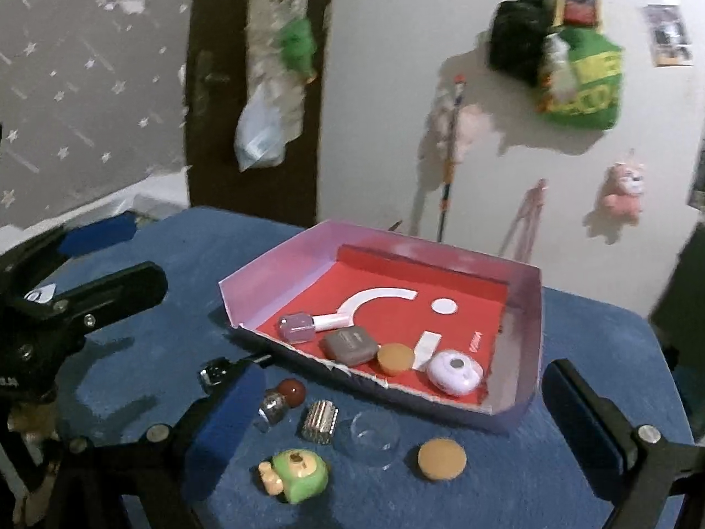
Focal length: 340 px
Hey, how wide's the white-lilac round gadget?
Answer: Roughly 5.0 centimetres.
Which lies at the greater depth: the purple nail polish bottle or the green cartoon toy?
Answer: That would be the purple nail polish bottle.
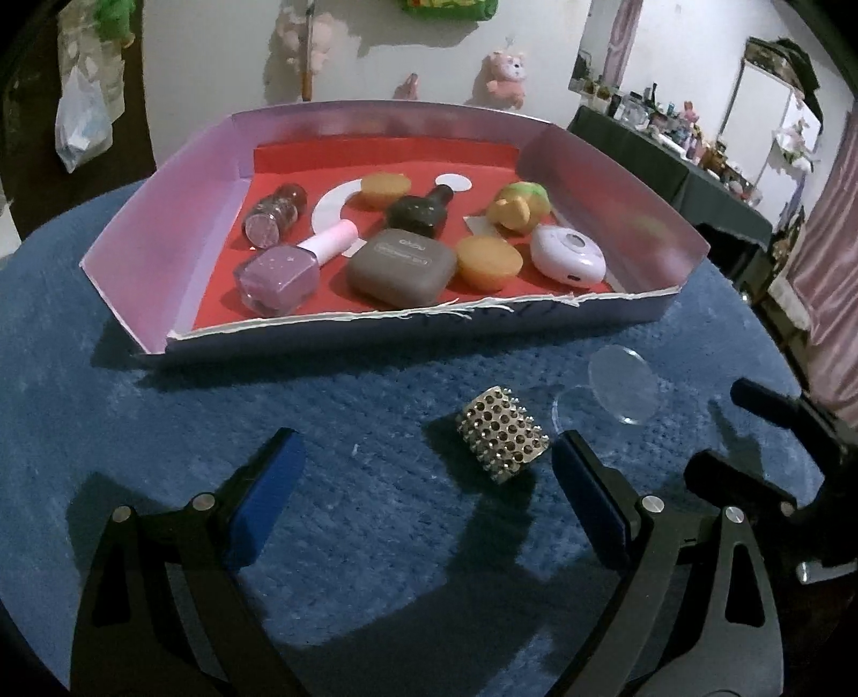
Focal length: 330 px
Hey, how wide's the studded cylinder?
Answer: Roughly 2.4 centimetres.
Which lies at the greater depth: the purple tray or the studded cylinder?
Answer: That would be the purple tray.
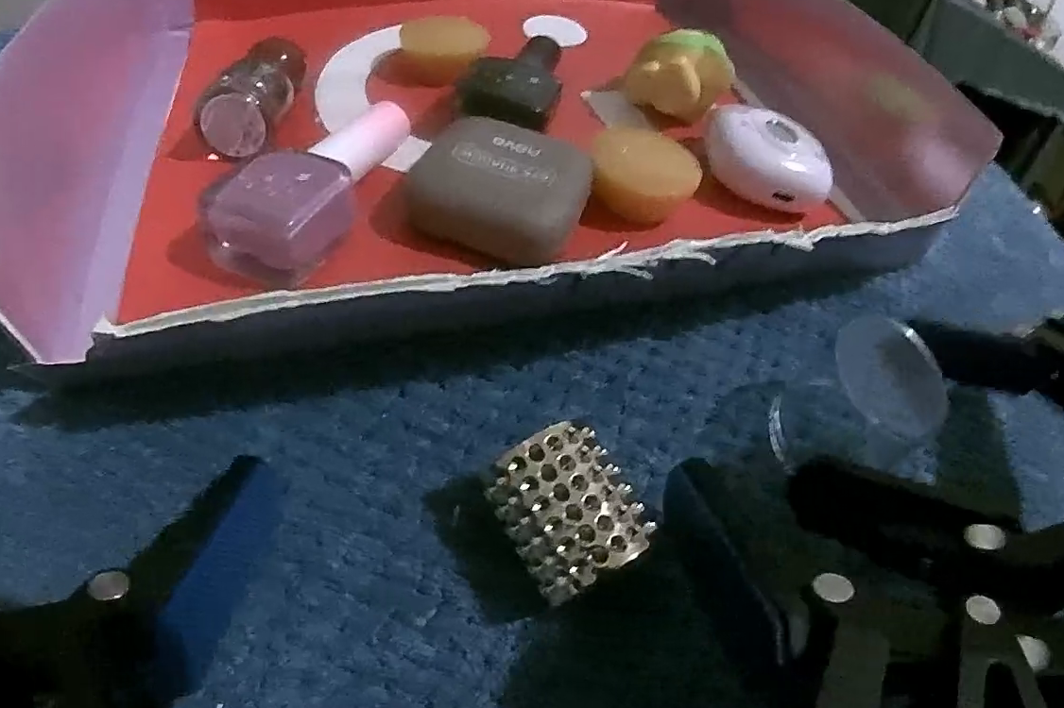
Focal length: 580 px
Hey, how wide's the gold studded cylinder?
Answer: Roughly 2.5 centimetres.
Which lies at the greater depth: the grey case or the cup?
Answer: That would be the grey case.
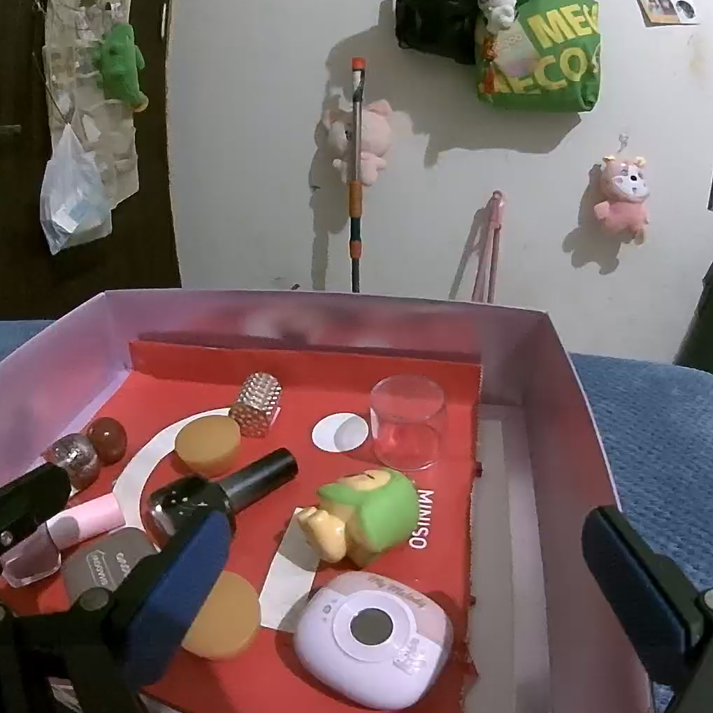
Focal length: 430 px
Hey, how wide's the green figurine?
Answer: Roughly 3.2 centimetres.
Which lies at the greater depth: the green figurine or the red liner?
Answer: That would be the red liner.
